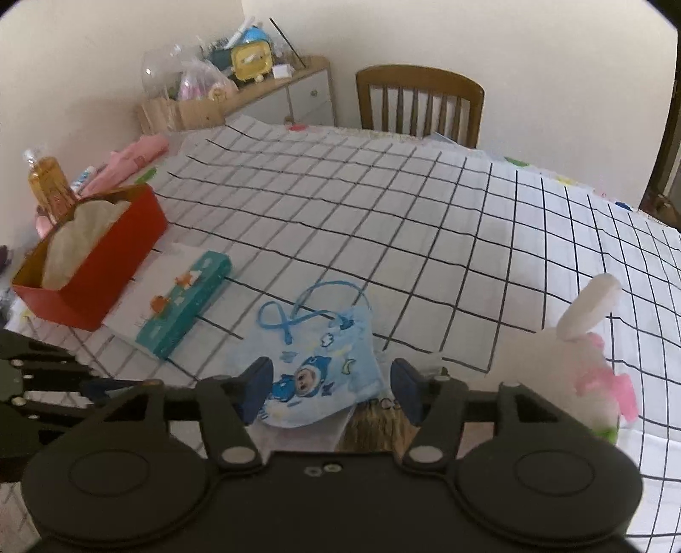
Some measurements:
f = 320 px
**Question:** the depth at the spot at (576, 416)?
**Answer:** 9.3cm

**Question:** the depth at the spot at (117, 458)?
**Answer:** 4.6cm

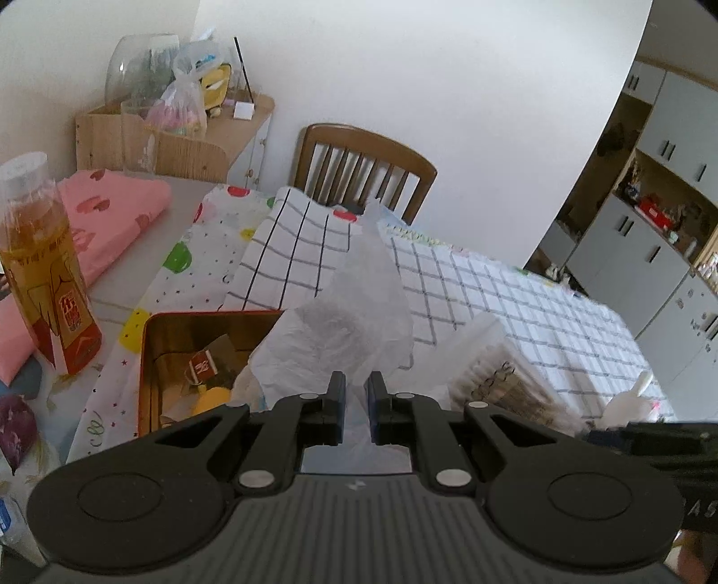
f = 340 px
**Question:** the depth at the spot at (400, 22)?
**Answer:** 81.1cm

**Question:** the depth at the spot at (526, 274)?
**Answer:** 65.9cm

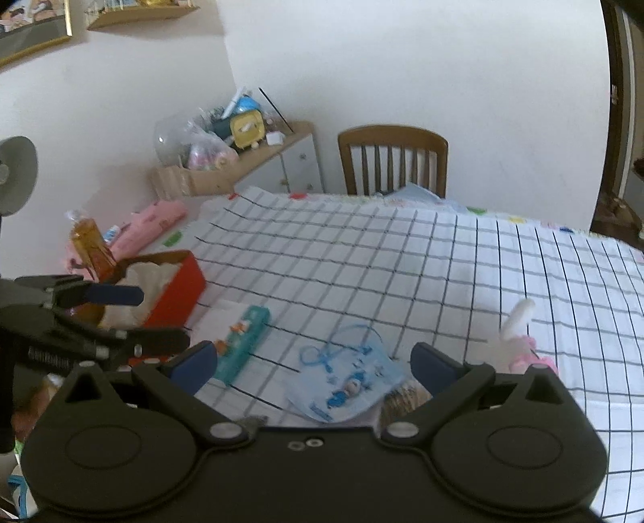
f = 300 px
**Question:** the depth at the spot at (295, 62)?
**Answer:** 102.4cm

**Question:** the depth at the spot at (228, 36)?
**Answer:** 100.5cm

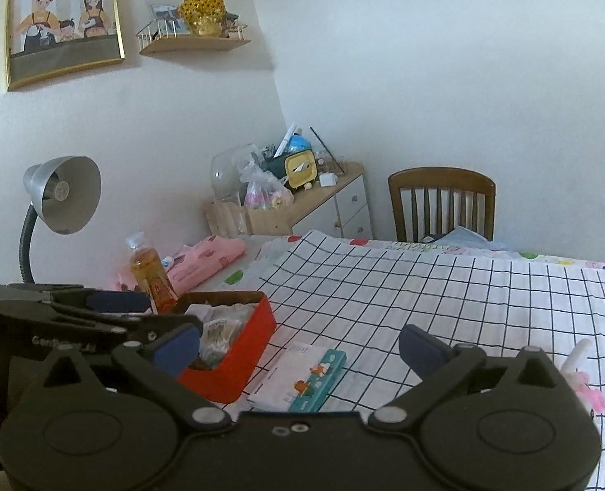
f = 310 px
**Question:** the depth at the spot at (435, 356)?
**Answer:** 9.4cm

**Question:** the depth at the spot at (175, 191)?
**Answer:** 94.8cm

